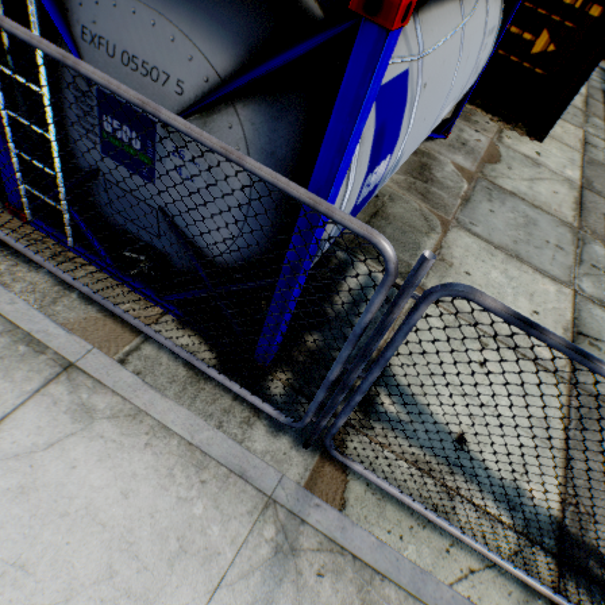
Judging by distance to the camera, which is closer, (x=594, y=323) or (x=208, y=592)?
(x=208, y=592)

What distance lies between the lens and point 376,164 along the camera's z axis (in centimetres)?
333

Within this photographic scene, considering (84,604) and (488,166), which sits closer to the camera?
(84,604)

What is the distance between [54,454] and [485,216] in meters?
6.43

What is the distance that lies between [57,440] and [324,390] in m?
1.92

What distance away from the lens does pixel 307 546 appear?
10.3 ft

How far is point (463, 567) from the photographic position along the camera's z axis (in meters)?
3.30

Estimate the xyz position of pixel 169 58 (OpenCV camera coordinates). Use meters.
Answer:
(-0.76, -1.42, 2.52)

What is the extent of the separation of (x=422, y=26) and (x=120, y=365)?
3.73 m

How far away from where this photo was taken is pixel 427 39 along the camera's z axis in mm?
3533

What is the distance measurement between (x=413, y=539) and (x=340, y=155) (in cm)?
289

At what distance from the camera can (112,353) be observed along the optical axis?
12.2 ft

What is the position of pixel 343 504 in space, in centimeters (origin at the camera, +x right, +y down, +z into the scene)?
(33, 155, 338)

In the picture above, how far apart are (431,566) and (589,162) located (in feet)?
33.8

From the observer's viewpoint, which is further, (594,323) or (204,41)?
(594,323)

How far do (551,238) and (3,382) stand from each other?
7.49m

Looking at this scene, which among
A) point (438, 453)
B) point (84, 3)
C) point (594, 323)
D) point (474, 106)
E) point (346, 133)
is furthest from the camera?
point (474, 106)

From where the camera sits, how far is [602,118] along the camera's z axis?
1269 cm

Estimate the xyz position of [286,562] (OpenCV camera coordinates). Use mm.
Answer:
(-93, 1778, 3050)

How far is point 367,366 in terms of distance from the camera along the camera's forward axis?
4.28 m

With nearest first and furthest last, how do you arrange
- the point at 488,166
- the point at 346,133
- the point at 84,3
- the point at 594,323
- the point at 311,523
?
the point at 346,133 < the point at 84,3 < the point at 311,523 < the point at 594,323 < the point at 488,166

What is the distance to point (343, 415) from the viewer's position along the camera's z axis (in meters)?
3.04

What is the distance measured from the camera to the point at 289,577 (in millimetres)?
2998
